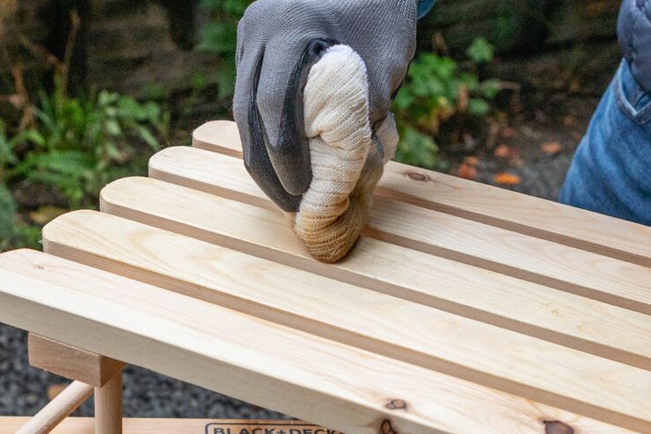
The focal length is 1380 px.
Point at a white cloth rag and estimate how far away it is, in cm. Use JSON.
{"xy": [339, 155], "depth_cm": 83.2}
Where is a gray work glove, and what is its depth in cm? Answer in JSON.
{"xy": [299, 42], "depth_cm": 81.6}
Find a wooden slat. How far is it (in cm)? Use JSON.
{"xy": [408, 333], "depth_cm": 80.4}
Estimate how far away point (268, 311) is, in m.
0.816
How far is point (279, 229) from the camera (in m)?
0.905
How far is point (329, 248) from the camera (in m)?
0.858
